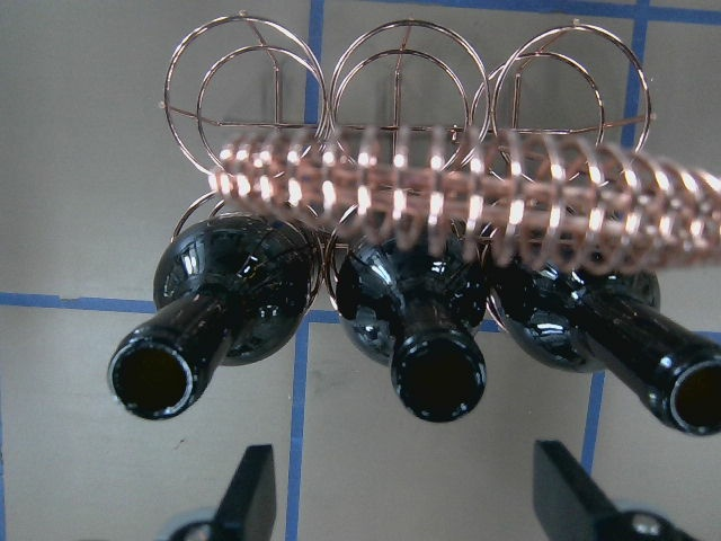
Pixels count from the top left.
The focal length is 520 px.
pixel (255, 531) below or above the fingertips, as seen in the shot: Below.
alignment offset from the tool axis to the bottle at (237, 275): 0.064 m to the left, 0.052 m up.
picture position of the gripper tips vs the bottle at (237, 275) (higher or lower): Lower.
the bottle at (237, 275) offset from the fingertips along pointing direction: 0.059 m.
